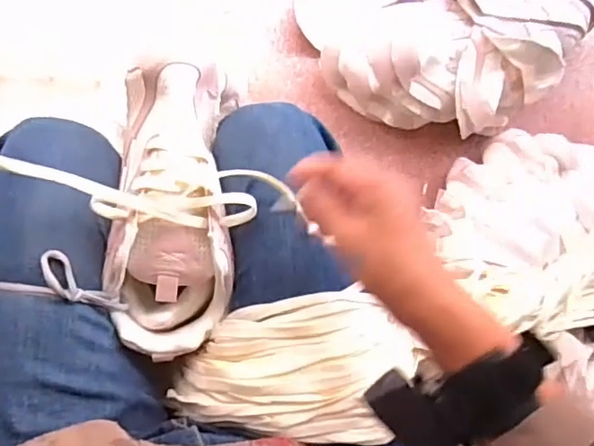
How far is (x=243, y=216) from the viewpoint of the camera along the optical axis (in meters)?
0.43

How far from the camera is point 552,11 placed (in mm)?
821

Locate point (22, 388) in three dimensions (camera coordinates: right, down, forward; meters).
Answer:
(-0.183, 0.110, 0.374)

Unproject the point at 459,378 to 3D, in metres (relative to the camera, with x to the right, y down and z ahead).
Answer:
(0.085, 0.081, 0.297)

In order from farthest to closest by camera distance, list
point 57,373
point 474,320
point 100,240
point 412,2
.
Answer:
point 412,2, point 100,240, point 57,373, point 474,320

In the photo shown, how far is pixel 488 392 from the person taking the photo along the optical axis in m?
0.29

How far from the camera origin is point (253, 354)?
1.367ft

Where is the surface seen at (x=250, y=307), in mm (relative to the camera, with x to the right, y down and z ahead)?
(-36, 64, 433)

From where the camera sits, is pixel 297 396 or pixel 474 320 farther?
pixel 297 396

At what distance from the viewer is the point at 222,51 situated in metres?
0.91

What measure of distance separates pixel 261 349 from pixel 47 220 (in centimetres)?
17.8

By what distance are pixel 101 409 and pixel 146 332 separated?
65 millimetres

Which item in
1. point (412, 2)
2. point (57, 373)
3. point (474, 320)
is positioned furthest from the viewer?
point (412, 2)

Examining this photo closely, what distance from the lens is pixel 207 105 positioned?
0.47 metres

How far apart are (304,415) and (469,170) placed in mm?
577

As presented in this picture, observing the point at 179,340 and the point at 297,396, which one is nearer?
the point at 297,396

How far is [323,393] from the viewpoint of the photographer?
400 mm

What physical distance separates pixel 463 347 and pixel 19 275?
0.29m

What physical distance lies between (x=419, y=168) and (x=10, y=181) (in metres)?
0.67

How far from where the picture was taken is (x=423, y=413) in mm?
308

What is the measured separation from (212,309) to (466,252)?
43.6 centimetres

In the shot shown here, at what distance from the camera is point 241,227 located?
1.469 feet

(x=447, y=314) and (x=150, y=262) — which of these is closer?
(x=447, y=314)
